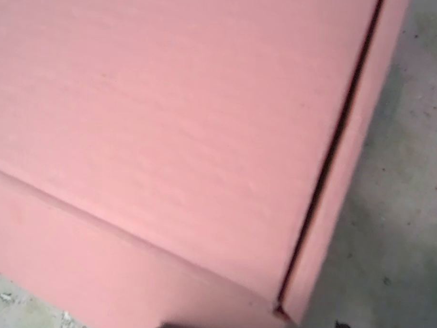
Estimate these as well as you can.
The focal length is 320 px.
Depth to the box near column 153, row 81, please. 4 inches.
How far into the scene is point column 410, row 323, counting from the camera? 4 inches.
Is point column 180, row 58 less than 2.9 inches out from the lens? No.
So how far away from us is point column 361, row 231 in this picture? 4 inches.
Compute the depth of point column 393, row 169 in camera coordinates. 4 inches.
